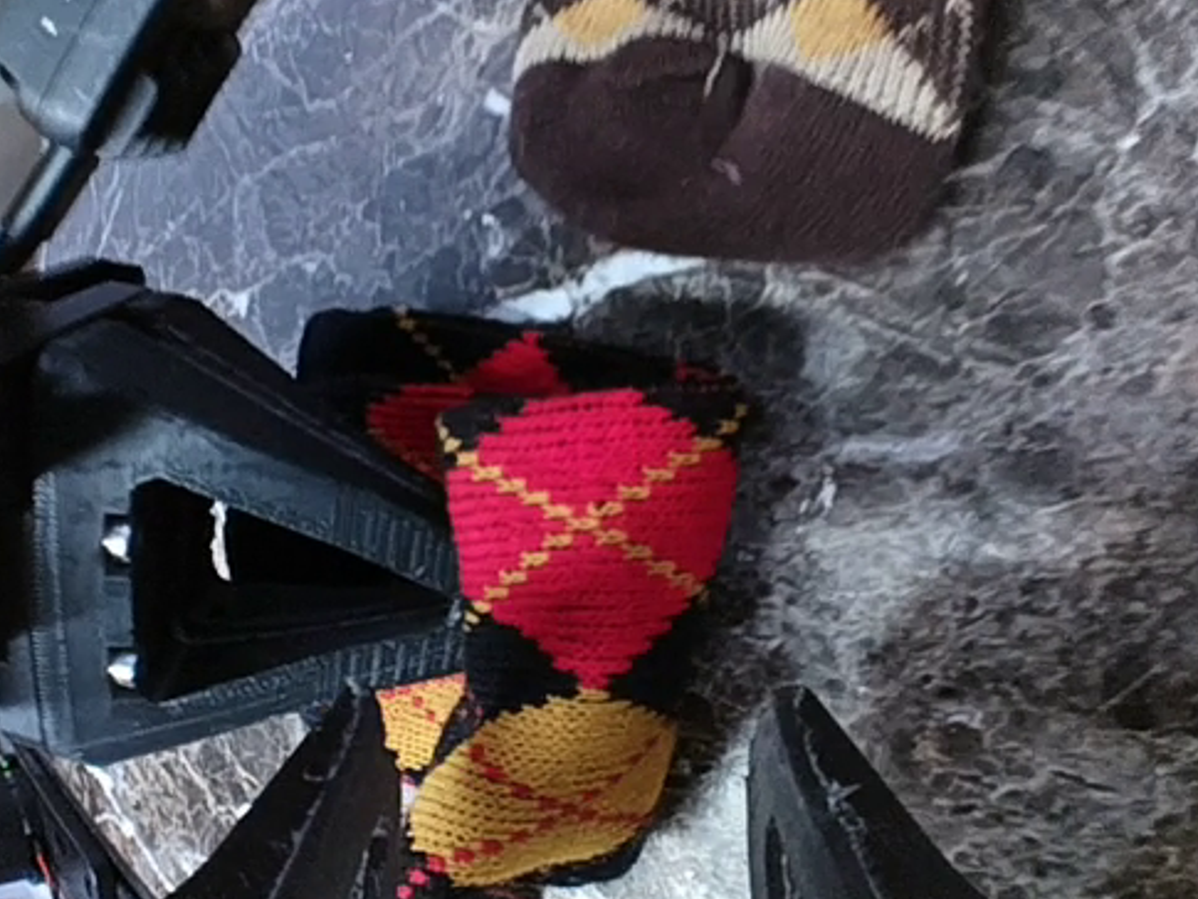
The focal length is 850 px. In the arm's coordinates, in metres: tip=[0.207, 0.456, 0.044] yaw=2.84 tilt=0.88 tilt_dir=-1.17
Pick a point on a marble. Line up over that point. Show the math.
Marble: pixel (1063, 519)
Going straight down, the gripper lands at: (572, 798)
Gap right in the picture ≈ 0.053 m
Gap up in the picture ≈ 0.032 m
Picture right, in the arm's axes = (cos(yaw), sin(yaw)) = (cos(2.84), sin(2.84)) = (-0.955, 0.297)
Picture up, in the arm's axes = (-sin(yaw), cos(yaw)) = (-0.297, -0.955)
Move = gap right * picture right + gap up * picture up = 0.053 * (-0.955, 0.297) + 0.032 * (-0.297, -0.955) = (-0.060, -0.015) m
Target = tip + move = (0.207, 0.456) + (-0.060, -0.015) = (0.147, 0.441) m
Distance to move = sqrt((-0.060)^2 + (-0.015)^2) = 0.062 m
Lined up already (within 0.02 m)? 0.062 >= 0.02, so no
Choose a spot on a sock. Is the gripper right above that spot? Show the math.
Sock: pixel (584, 458)
Going straight down, the gripper lands at: (572, 798)
Gap right in the picture ≈ 0.003 m
Gap up in the picture ≈ 0.042 m
Picture right, in the arm's axes = (cos(yaw), sin(yaw)) = (cos(2.84), sin(2.84)) = (-0.955, 0.297)
Picture up, in the arm's axes = (-sin(yaw), cos(yaw)) = (-0.297, -0.955)
Move = gap right * picture right + gap up * picture up = 0.003 * (-0.955, 0.297) + 0.042 * (-0.297, -0.955) = (-0.015, -0.039) m
Target = tip + move = (0.207, 0.456) + (-0.015, -0.039) = (0.192, 0.417) m
Distance to move = sqrt((-0.015)^2 + (-0.039)^2) = 0.042 m
Lined up (within 0.02 m)? 0.042 >= 0.02, so no
